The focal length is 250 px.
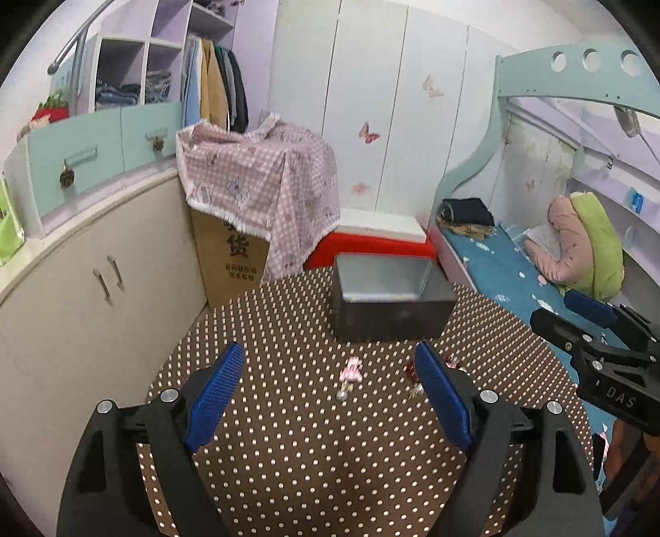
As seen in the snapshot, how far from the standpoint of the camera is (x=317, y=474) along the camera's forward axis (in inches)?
6.80

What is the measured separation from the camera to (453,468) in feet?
0.57

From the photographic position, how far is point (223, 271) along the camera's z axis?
3.626 ft

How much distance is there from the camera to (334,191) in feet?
4.64

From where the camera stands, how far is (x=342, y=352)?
29.4 centimetres

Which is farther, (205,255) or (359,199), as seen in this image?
(359,199)

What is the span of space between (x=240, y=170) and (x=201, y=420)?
2.954 ft

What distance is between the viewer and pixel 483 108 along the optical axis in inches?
45.50

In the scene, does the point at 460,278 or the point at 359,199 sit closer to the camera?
the point at 460,278

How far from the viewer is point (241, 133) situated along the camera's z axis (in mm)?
1225

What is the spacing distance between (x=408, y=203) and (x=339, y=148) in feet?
1.91

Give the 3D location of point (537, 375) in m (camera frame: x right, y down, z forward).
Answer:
(0.298, 0.141, 0.258)

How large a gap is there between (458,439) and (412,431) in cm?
18.7

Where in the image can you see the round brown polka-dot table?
[288, 454]

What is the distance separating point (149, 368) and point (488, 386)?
1.04m

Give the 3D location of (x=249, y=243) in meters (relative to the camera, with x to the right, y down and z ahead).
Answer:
(-0.338, -0.137, 1.007)

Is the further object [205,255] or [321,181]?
[321,181]

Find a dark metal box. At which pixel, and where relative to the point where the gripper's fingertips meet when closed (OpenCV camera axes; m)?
[392,303], offset (0.066, -0.006, 0.142)

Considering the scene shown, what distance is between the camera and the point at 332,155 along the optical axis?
4.338ft
